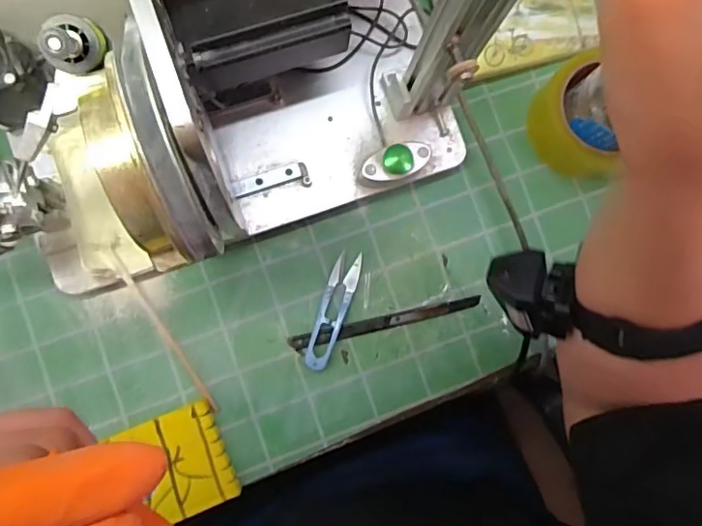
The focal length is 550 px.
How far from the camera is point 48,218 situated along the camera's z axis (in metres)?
0.38

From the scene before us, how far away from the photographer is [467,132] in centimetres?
47.6

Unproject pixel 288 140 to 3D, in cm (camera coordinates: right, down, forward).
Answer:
(-5.2, -10.1, 45.1)

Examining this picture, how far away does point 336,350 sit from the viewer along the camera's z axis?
1.507 feet

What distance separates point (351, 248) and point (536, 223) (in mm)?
166

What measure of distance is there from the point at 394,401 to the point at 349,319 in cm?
7.9

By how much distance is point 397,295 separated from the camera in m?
0.47

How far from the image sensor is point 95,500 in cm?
14.4

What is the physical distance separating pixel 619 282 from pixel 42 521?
10.00 inches

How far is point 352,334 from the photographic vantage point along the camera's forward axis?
18.02 inches

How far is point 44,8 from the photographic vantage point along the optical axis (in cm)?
38.3

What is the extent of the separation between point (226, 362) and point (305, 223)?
13.3cm

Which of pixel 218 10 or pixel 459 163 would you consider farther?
pixel 459 163

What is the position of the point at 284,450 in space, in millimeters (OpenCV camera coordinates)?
(-54, 154, 449)

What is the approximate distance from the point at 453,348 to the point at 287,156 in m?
0.21

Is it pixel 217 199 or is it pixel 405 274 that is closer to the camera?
pixel 217 199

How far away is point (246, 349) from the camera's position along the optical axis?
1.479ft

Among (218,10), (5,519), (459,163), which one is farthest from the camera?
(459,163)

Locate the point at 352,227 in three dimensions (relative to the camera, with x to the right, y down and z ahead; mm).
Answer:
(1, -30, 471)

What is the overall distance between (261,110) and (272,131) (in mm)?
19

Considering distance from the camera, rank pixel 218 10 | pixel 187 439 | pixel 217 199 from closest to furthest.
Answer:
pixel 217 199, pixel 218 10, pixel 187 439

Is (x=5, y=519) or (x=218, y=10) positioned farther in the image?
(x=218, y=10)

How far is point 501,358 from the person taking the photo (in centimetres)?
47.0
